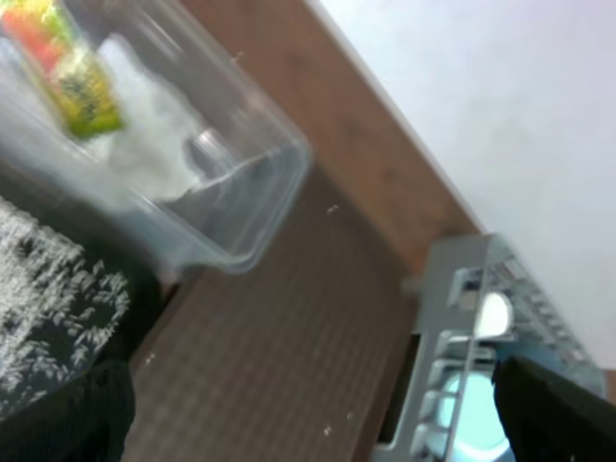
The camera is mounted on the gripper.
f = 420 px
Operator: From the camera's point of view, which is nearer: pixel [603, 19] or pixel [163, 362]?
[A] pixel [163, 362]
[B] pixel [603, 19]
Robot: [A] pixel [163, 362]
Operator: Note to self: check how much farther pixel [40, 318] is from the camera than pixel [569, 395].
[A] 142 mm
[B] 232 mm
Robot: [B] 232 mm
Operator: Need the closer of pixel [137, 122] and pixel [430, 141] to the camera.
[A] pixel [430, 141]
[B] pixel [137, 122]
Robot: [B] pixel [137, 122]
